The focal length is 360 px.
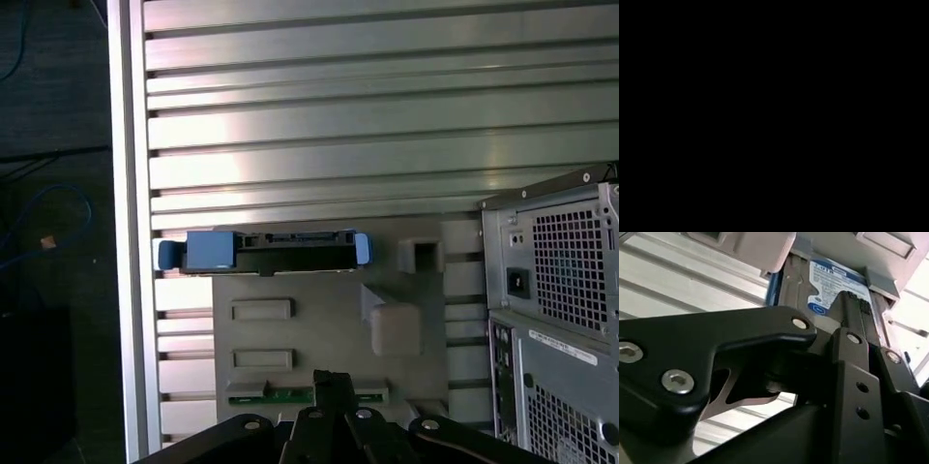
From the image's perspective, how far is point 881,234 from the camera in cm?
31.9

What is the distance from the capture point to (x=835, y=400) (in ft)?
0.278

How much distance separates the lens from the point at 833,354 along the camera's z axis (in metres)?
0.107

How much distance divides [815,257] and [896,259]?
0.271 feet

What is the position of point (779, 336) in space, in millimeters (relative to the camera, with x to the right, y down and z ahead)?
(2, -3, 103)

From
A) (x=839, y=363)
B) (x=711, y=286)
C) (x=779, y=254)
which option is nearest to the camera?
(x=839, y=363)

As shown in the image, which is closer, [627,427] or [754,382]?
[627,427]

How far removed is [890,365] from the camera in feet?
0.377

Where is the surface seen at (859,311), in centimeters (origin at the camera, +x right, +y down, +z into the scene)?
(3.5, -1.5, 14.6)

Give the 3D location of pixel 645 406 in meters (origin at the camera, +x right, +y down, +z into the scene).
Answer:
(-0.024, 0.011, 0.071)

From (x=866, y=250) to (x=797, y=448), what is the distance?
0.971ft

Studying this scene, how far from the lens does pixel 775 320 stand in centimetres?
10.9

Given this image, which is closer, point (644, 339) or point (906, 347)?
point (644, 339)

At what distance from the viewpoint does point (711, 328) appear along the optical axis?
0.313 feet

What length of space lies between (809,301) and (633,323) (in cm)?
17.9

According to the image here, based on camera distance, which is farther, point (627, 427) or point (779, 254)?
point (779, 254)

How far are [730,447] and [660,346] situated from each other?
0.093ft

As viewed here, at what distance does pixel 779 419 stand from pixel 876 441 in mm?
22

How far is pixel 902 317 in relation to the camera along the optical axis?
0.383m

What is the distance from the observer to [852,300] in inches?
6.02

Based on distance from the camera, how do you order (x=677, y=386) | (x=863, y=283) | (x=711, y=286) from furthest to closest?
(x=711, y=286) > (x=863, y=283) > (x=677, y=386)

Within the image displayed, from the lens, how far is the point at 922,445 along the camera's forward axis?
81mm
